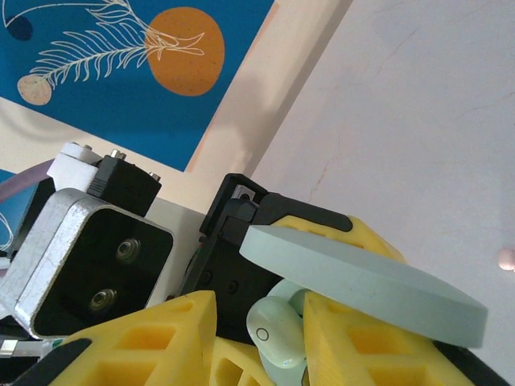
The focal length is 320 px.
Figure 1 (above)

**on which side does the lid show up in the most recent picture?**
right

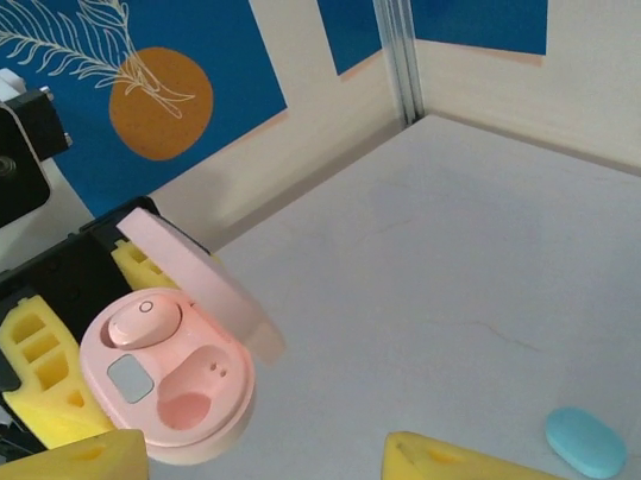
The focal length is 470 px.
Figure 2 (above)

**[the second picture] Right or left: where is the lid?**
left

